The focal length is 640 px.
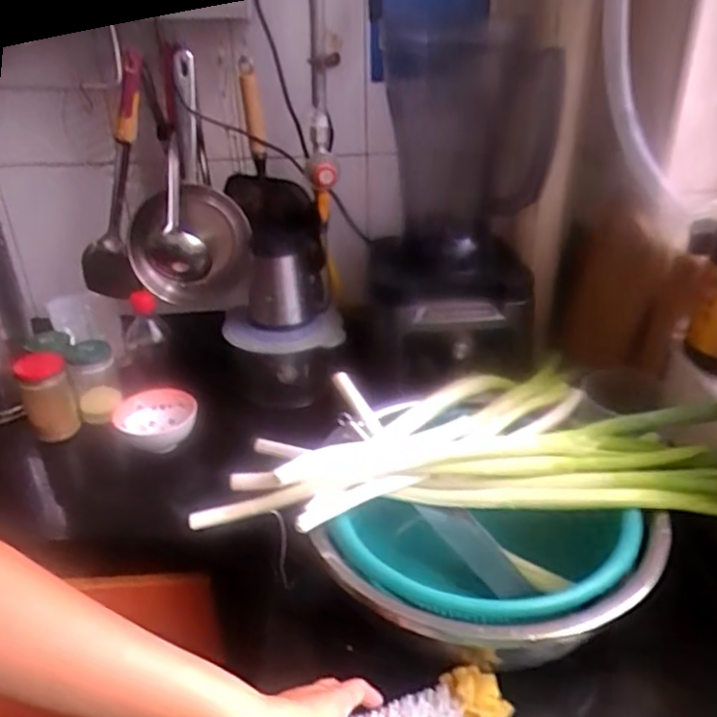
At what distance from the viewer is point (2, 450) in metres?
1.033

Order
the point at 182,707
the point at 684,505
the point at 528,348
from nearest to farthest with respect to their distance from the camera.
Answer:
the point at 182,707, the point at 684,505, the point at 528,348

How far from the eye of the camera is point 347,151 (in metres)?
1.083

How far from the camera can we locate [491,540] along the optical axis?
647 mm

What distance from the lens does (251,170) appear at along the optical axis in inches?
38.42

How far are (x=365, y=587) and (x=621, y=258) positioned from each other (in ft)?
1.885

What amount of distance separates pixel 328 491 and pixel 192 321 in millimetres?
536

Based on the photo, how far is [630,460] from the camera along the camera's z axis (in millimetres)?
646

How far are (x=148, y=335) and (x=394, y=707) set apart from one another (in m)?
0.643

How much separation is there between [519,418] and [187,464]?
0.460 m

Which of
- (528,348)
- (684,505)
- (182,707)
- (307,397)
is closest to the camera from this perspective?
(182,707)

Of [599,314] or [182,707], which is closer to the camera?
[182,707]

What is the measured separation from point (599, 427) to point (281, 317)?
0.495 meters

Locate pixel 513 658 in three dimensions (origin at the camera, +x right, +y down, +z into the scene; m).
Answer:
(0.138, 0.268, 0.571)

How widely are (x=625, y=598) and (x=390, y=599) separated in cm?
19.2

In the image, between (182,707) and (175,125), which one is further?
(175,125)

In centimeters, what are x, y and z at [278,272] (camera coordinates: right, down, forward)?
(-11.3, -12.3, 91.0)

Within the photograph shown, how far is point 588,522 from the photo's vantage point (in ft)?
2.004

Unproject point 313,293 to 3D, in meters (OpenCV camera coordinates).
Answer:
(-0.073, -0.106, 1.047)

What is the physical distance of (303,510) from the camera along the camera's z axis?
59.6 centimetres

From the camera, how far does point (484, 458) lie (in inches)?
24.62

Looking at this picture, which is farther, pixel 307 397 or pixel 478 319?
pixel 307 397

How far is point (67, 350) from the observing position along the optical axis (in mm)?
929
